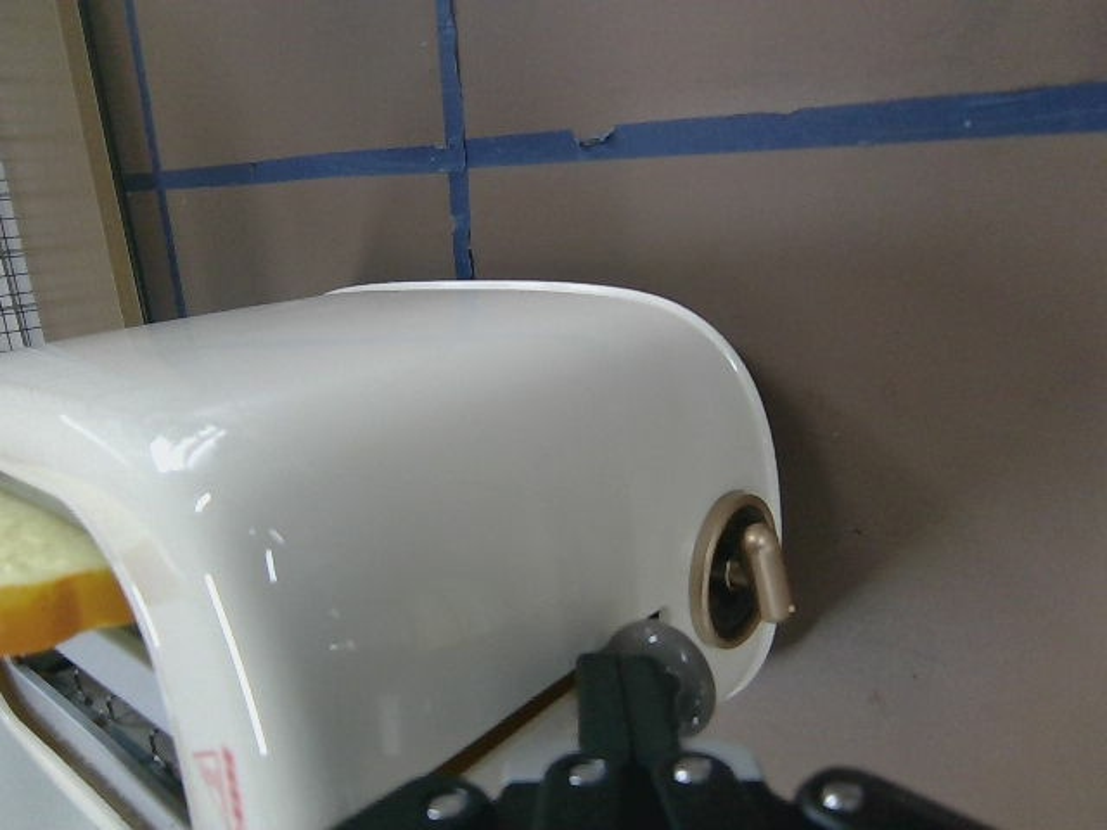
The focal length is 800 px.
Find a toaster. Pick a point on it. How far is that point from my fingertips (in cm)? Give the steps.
Where the fingertips would meet: at (617, 710), depth ≈ 16.0 cm
Toaster: at (367, 502), depth ≈ 13.7 cm
Forward = object depth - fingertip depth = 13.7 - 16.0 = -2.3 cm
Right of the fingertips ≈ -4.4 cm
Down from the fingertips ≈ -4.4 cm
Total distance = √(forward² + right² + down²) = √((-2.3)² + (-4.4)² + (-4.4)²) = 6.6 cm
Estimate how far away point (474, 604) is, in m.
0.144
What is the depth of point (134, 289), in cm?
48.1
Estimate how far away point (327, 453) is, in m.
0.139
